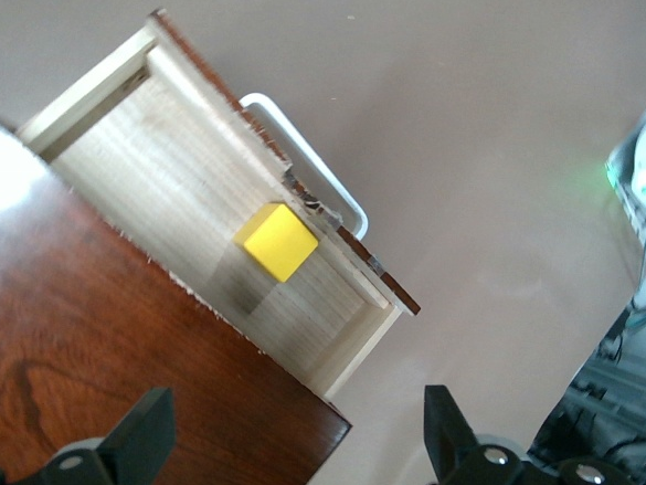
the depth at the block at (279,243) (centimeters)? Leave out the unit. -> 36.7
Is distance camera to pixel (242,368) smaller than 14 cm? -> No.
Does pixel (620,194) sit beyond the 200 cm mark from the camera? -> No.
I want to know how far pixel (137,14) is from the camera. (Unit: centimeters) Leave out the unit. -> 44.9
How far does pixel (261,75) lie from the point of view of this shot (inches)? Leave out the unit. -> 19.9
